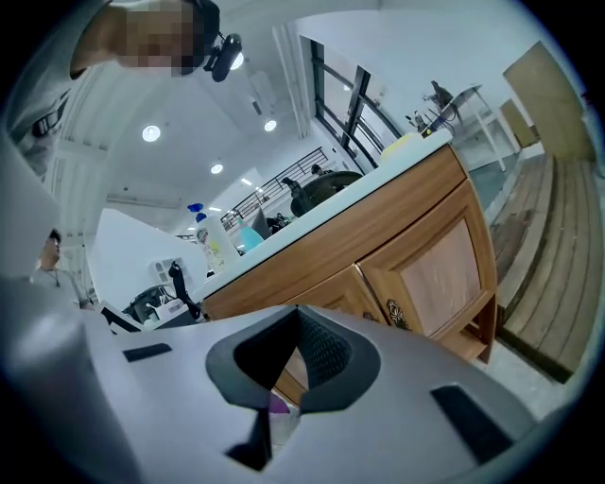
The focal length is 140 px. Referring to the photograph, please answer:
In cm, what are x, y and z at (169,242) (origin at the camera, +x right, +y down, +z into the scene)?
(-410.7, 16.8, 357.9)

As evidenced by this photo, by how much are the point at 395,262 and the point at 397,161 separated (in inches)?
6.02

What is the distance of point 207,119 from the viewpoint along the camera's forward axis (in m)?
2.946

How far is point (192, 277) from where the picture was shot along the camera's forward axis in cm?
347.3

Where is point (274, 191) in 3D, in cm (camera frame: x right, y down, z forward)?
(-113.0, -204.6, 615.4)

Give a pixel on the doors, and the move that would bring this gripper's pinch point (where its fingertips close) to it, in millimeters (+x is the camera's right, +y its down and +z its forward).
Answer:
(430, 274), offset (225, 10, 79)

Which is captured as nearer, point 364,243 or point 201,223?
point 364,243

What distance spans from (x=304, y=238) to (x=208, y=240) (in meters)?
0.245

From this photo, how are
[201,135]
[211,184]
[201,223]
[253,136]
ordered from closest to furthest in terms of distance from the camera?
[201,223], [201,135], [253,136], [211,184]

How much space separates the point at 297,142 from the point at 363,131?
11.463 ft

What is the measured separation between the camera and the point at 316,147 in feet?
19.110

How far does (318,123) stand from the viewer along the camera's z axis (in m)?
4.931

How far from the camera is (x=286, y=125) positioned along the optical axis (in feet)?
16.339

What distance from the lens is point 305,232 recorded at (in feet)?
0.666

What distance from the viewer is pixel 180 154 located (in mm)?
3286

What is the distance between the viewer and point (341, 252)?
19.9 centimetres

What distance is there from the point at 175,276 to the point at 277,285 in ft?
7.723

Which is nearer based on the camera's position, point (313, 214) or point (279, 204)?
point (313, 214)
